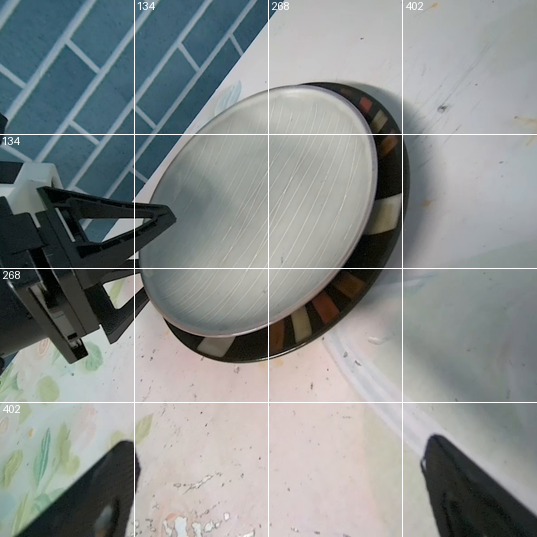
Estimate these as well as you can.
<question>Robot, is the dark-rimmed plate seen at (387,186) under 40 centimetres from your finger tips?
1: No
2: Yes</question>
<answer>2: Yes</answer>
